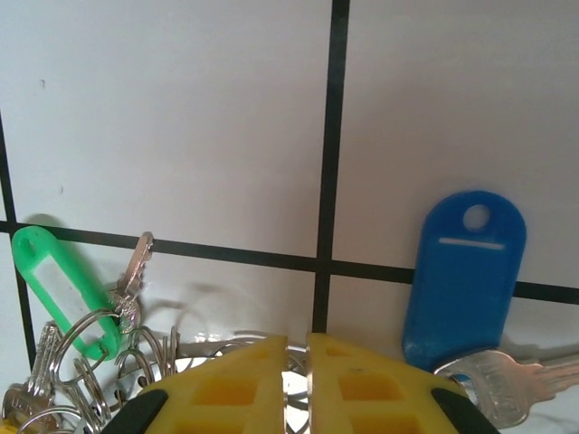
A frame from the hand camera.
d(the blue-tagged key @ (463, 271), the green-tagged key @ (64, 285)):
11.5 cm
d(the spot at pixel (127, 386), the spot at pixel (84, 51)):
10.2 cm
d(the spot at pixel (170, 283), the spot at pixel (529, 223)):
9.3 cm
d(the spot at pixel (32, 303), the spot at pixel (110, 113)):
7.2 cm
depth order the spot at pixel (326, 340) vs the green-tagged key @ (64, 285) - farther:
the green-tagged key @ (64, 285)
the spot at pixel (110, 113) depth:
9.6 cm
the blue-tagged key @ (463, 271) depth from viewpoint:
8.1 cm
